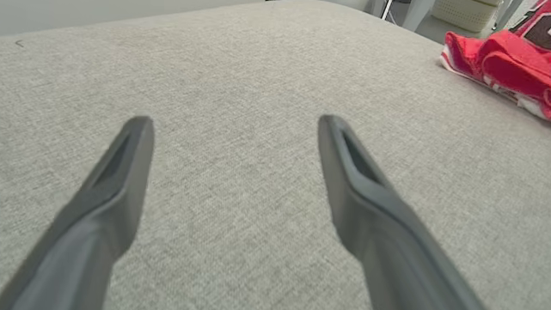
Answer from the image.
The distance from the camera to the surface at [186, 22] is 354 millimeters.
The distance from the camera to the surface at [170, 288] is 137 millimeters.
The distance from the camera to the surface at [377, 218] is 81 millimeters.
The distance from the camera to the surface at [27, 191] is 147 millimeters.
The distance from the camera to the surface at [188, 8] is 625 millimeters.
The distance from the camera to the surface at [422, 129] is 286 millimeters.
